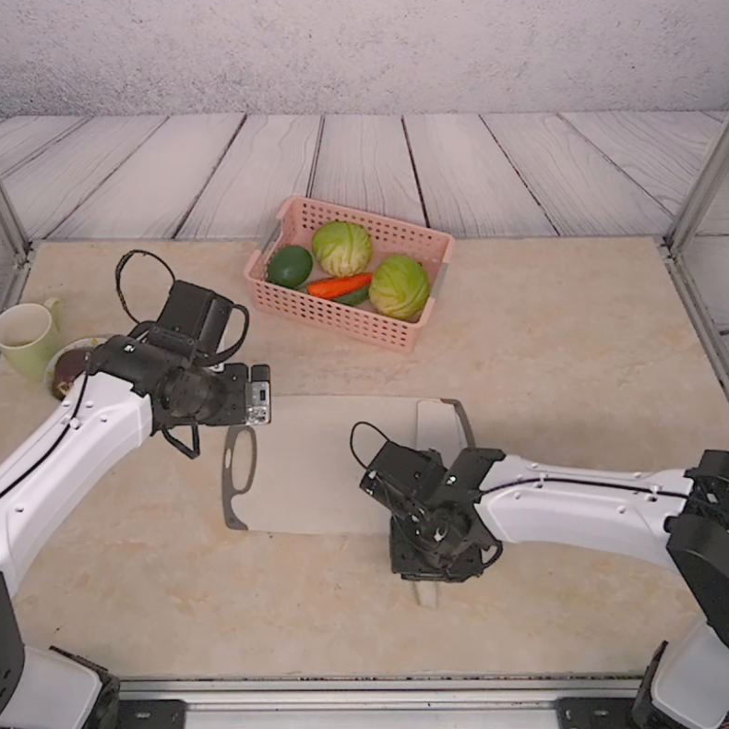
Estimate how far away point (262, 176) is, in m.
1.165
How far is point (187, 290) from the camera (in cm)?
66.8
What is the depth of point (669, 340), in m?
1.098
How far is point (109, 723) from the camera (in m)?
0.666
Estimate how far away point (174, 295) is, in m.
0.669
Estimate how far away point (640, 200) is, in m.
1.219
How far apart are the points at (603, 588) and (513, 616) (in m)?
0.120
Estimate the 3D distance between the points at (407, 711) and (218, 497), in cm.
33.7
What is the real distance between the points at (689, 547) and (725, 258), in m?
0.857
